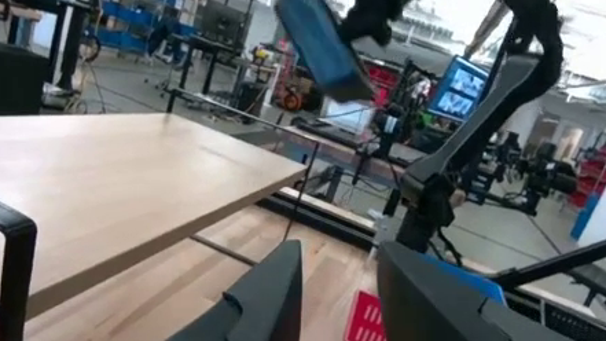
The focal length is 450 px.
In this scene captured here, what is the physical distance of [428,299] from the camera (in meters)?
0.074

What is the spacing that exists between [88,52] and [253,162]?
4.193 metres

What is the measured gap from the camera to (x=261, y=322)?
0.214ft

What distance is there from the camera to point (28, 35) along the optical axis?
11.155ft

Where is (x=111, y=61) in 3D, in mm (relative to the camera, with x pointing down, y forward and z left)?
(-1045, 4298, 1831)

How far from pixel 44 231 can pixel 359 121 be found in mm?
2000

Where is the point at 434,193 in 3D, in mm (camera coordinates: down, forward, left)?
(38, 730, -217)

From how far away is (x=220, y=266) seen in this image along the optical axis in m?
0.546

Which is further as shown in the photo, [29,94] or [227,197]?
[29,94]

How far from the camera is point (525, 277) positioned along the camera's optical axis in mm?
713

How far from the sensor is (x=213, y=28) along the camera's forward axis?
423.7 cm

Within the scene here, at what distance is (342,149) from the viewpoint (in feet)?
6.282

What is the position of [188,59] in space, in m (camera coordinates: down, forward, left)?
(-1.044, 4.252, 1.079)

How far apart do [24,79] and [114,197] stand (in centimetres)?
298.8

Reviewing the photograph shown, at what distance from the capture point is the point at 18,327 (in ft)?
0.517

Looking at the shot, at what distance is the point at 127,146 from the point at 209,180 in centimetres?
8.3

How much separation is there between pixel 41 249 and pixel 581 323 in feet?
2.464

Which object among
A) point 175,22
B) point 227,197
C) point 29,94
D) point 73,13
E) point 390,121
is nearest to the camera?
point 227,197

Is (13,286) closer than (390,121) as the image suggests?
Yes

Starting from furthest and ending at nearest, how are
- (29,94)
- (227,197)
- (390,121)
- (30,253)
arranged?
(29,94), (390,121), (227,197), (30,253)

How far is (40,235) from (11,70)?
9.848 feet

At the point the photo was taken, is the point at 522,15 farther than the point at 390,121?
No

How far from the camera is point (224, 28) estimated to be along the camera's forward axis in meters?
4.226
